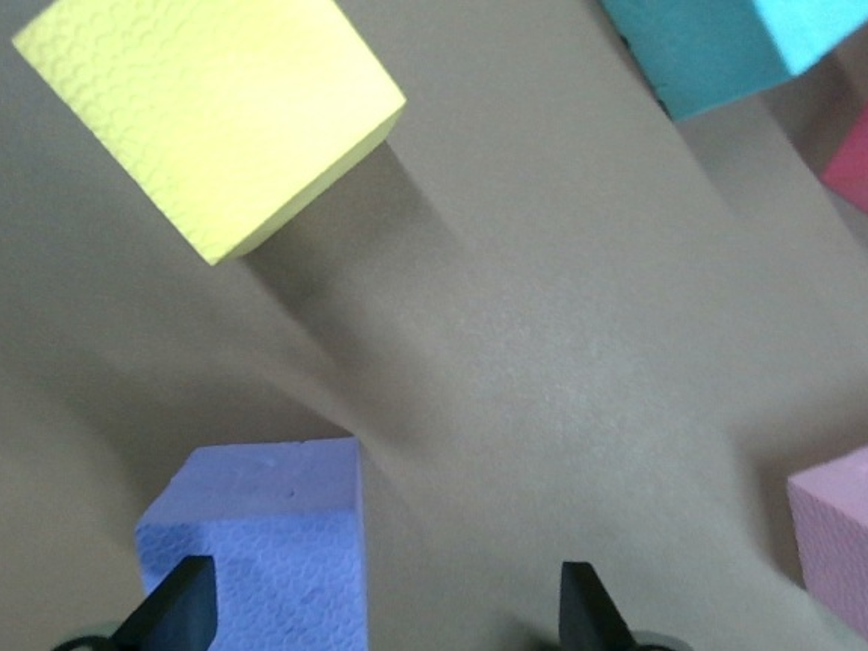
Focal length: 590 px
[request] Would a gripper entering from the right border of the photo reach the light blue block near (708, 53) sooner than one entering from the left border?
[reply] Yes
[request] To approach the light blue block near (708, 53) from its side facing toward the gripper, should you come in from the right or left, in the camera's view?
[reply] Left
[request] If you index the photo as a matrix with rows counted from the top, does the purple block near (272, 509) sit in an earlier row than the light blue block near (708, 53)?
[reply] No
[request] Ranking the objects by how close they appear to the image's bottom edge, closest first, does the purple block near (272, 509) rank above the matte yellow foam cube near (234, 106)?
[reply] Yes
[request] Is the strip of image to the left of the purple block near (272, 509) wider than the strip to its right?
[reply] No
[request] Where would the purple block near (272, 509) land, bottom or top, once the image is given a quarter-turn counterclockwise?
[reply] Bottom
